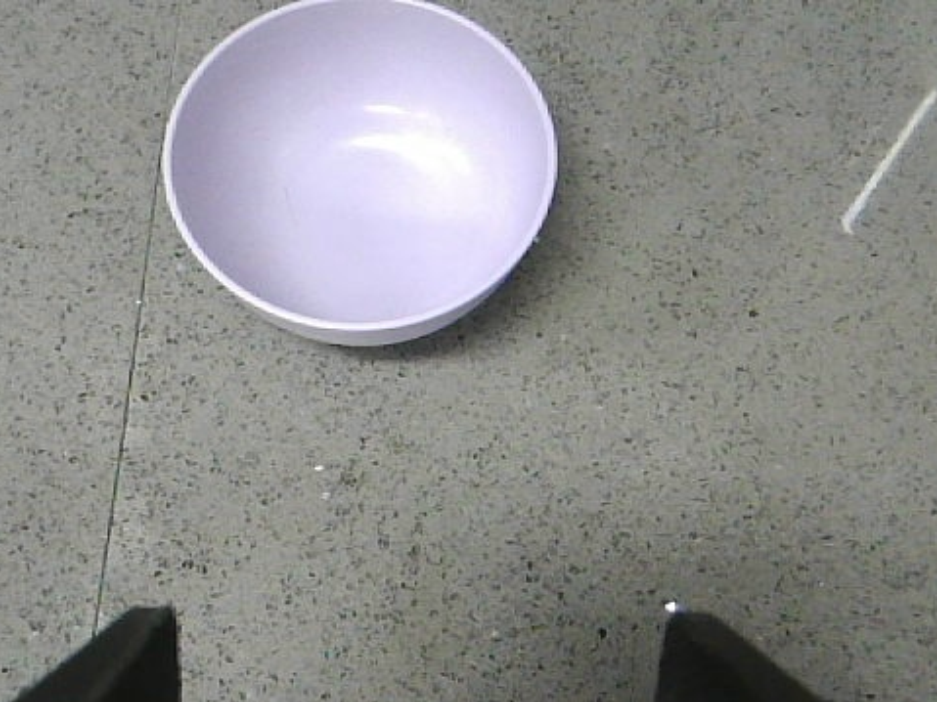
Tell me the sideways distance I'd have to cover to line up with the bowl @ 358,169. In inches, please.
0.9 in left
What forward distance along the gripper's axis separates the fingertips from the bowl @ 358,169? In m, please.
About 0.291 m
